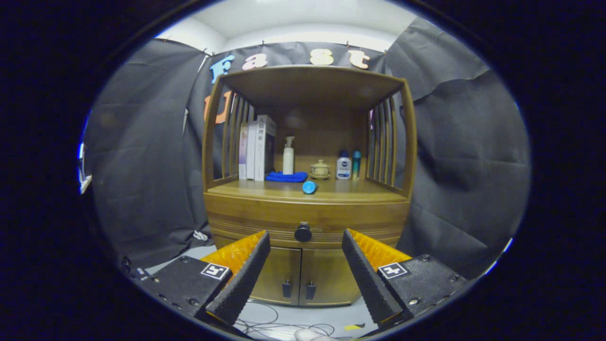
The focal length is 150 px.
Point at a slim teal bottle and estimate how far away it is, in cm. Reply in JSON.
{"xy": [356, 164], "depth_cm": 65.3}
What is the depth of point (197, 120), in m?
0.831
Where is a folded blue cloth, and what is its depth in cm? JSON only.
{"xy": [286, 177], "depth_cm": 56.2}
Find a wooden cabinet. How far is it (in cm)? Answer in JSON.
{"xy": [308, 222], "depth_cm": 34.1}
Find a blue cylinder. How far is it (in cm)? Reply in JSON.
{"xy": [309, 186], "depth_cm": 40.8}
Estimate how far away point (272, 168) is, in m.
0.687
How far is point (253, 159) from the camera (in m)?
0.545
